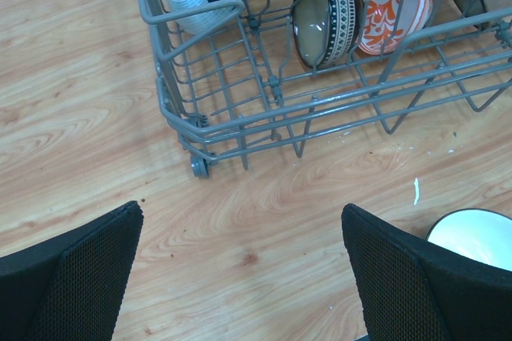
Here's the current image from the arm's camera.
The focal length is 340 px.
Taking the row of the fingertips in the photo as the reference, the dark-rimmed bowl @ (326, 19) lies above it.
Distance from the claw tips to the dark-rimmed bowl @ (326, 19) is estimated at 11.4 inches.
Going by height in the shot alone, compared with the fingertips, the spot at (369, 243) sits lower.
